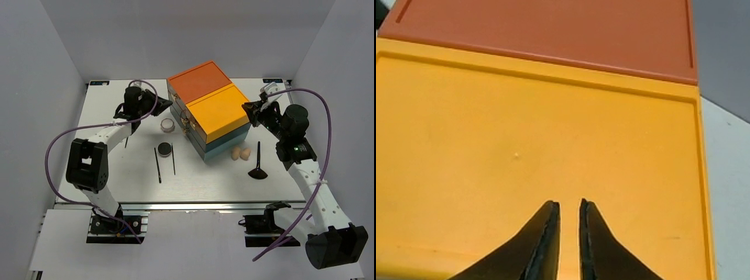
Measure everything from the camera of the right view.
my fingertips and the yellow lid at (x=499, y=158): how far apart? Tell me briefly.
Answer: The gap is 4.4 inches.
